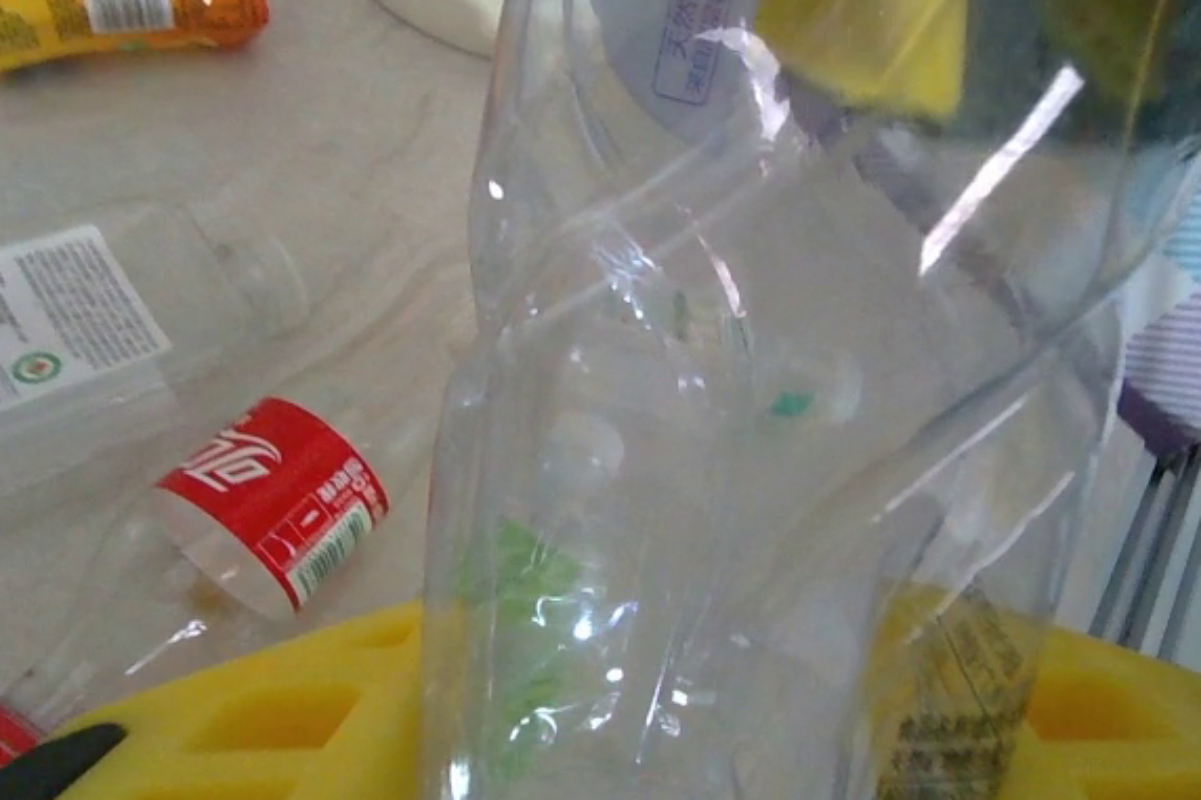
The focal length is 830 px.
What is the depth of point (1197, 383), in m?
0.582
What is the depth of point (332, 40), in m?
0.465
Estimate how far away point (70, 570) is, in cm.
27.7
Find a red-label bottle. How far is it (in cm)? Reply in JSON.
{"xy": [274, 498], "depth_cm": 25.7}
